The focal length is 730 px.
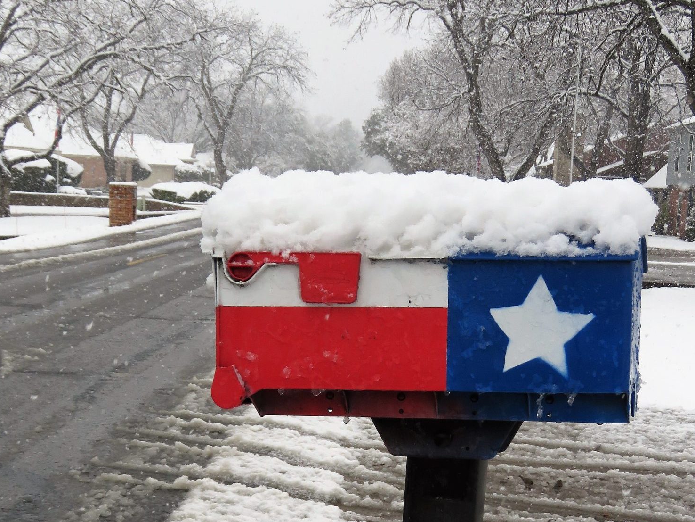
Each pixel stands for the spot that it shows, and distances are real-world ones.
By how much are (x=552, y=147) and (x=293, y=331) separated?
204 ft

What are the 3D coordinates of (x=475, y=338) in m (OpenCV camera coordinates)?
(0.42, 0.25, 2.39)

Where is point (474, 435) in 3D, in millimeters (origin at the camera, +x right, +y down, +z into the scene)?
(472, 649, 2721)

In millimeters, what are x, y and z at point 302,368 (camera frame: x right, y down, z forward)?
(-152, 361, 2450)

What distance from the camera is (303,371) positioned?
8.04 feet

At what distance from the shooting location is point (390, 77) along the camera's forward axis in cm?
6886

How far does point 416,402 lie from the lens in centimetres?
254

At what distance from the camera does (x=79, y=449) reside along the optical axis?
190 inches

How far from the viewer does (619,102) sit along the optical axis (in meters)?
27.3

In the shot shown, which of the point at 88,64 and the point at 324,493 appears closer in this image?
the point at 324,493

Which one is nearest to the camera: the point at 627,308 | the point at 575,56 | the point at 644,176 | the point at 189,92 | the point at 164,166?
the point at 627,308

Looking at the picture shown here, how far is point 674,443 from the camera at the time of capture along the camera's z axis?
5386mm

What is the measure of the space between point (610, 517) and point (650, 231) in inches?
87.2

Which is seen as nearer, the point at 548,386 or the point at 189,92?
the point at 548,386

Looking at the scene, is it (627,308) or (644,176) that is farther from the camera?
(644,176)

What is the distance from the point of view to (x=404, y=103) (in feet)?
160

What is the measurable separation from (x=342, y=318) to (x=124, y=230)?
20191 mm

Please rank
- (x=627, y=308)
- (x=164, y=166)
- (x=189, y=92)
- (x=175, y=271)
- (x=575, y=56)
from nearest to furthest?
(x=627, y=308) < (x=175, y=271) < (x=575, y=56) < (x=189, y=92) < (x=164, y=166)

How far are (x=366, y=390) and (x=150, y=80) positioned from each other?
49.0m

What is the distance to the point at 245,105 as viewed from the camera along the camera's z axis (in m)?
72.7

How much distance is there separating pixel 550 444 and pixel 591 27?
11023 millimetres

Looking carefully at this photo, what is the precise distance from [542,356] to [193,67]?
40107mm

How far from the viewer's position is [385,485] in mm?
4429
